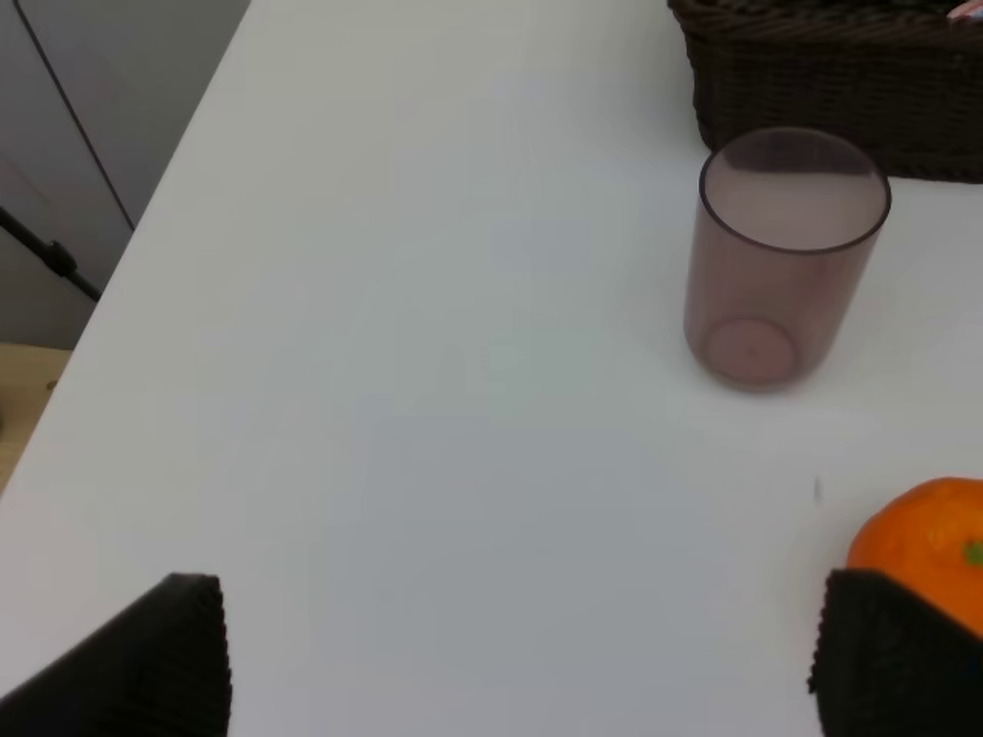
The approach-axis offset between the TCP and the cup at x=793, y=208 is 28.4 cm.
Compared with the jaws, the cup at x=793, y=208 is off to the right.
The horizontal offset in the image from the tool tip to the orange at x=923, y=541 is 14.1 cm to the right.
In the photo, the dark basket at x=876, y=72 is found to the right of the gripper.
